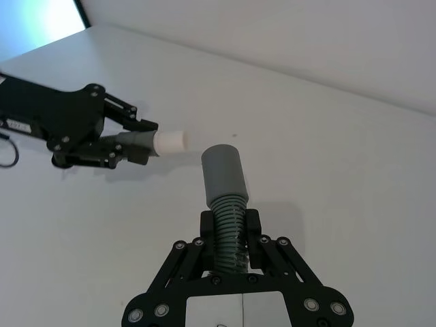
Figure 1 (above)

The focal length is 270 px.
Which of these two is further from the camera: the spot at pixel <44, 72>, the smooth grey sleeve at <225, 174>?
the spot at pixel <44, 72>
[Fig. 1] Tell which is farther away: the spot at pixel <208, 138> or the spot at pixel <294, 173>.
the spot at pixel <208, 138>
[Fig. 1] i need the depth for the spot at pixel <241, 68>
477 mm
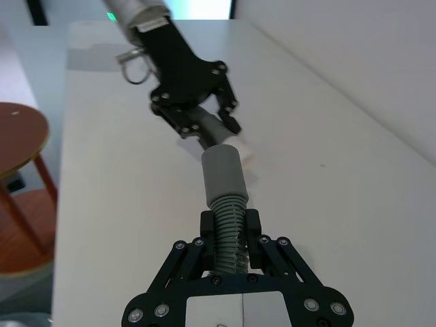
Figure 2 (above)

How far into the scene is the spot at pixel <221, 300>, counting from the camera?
103 mm
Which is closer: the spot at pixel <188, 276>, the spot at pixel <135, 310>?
the spot at pixel <135, 310>
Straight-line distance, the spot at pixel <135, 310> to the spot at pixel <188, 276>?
30 mm
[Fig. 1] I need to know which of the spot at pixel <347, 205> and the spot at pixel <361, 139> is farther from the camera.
the spot at pixel <361, 139>
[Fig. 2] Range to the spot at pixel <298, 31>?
599 mm
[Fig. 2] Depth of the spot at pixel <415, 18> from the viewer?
379 mm
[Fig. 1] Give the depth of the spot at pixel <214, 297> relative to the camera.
105 mm
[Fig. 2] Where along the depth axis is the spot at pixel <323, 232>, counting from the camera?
284 mm
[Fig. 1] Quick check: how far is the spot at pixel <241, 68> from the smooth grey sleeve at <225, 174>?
353 mm
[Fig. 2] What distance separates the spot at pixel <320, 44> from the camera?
549 mm
